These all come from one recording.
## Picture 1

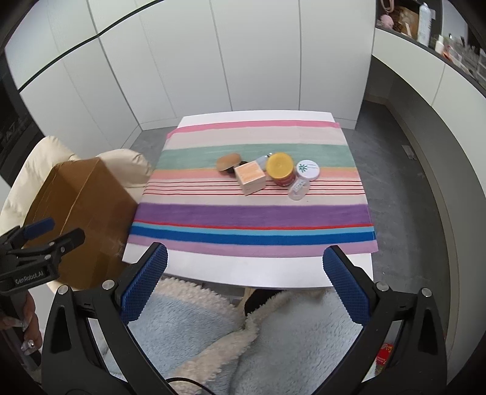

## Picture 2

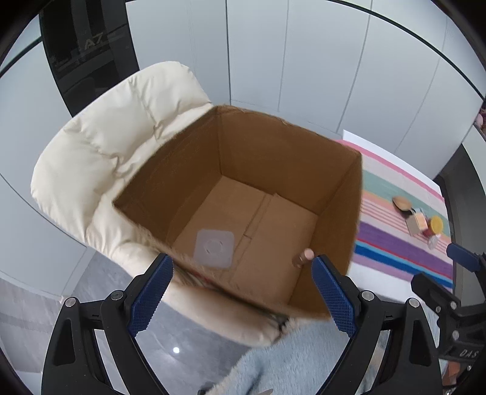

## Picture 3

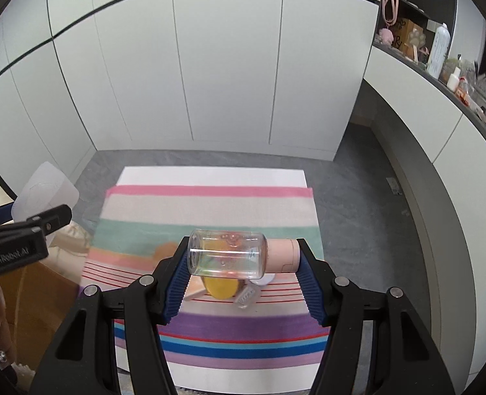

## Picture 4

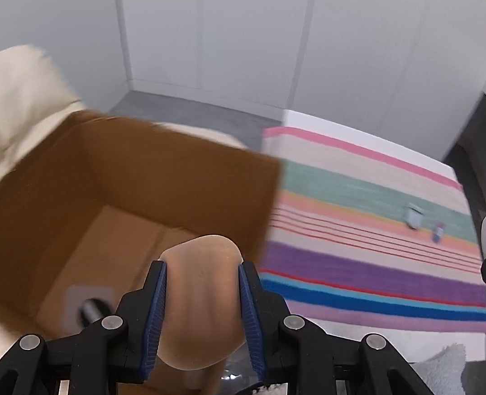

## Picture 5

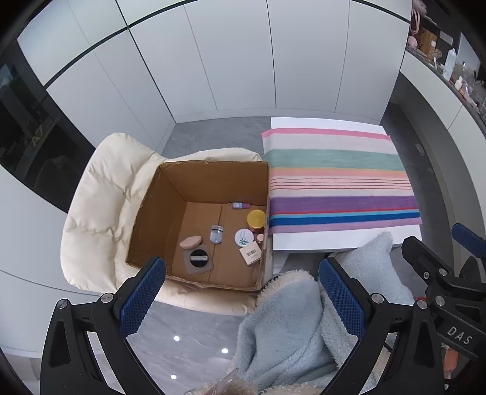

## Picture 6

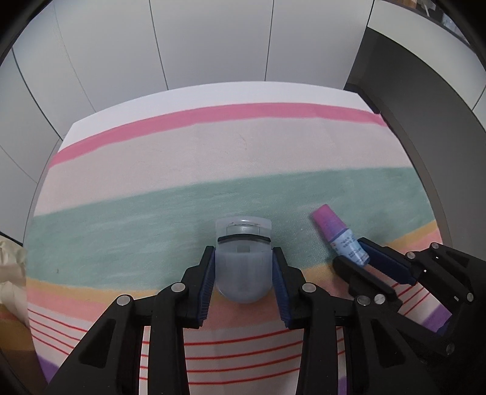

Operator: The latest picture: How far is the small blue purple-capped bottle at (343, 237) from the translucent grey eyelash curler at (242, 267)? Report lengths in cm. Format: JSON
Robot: {"result_cm": 7.5}
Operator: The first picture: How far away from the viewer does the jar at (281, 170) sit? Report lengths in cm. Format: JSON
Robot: {"result_cm": 36.3}
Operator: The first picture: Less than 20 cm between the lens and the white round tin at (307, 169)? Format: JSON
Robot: {"result": false}
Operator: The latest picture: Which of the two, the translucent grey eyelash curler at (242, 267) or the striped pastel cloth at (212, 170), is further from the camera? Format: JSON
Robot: {"result": "striped pastel cloth"}
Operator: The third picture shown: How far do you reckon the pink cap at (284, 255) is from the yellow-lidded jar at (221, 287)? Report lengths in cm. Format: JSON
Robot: {"result_cm": 23.7}
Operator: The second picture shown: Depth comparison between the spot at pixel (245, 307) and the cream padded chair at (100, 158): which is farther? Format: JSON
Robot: {"result": "cream padded chair at (100, 158)"}
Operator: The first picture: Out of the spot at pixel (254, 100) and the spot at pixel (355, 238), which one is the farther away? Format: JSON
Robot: {"result": "spot at pixel (254, 100)"}
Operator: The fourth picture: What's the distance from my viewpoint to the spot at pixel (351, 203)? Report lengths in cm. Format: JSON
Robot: {"result_cm": 51.6}
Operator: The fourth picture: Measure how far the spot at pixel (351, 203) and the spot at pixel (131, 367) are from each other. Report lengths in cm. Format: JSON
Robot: {"result_cm": 51.8}
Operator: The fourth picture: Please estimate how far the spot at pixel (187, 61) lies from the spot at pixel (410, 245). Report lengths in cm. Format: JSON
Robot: {"result_cm": 123.2}
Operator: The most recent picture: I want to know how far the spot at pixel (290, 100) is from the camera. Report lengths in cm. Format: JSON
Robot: {"result_cm": 21.9}
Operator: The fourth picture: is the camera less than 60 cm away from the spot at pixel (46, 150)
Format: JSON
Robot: {"result": true}
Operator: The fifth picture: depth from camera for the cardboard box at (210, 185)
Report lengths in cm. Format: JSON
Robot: {"result_cm": 52.6}
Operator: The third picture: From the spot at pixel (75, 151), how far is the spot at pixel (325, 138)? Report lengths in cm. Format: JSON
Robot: {"result_cm": 170.9}
